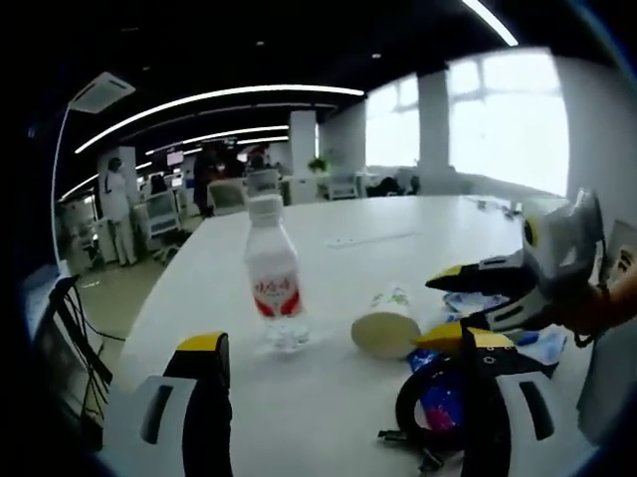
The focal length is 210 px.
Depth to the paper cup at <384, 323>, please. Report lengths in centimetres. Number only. 20.0
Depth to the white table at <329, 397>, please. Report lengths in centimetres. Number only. 16.9
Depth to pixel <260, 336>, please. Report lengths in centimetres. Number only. 24.8
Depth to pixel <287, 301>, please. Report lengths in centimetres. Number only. 19.4
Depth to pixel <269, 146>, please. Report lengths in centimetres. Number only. 517.2
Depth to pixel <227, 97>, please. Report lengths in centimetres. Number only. 331.9
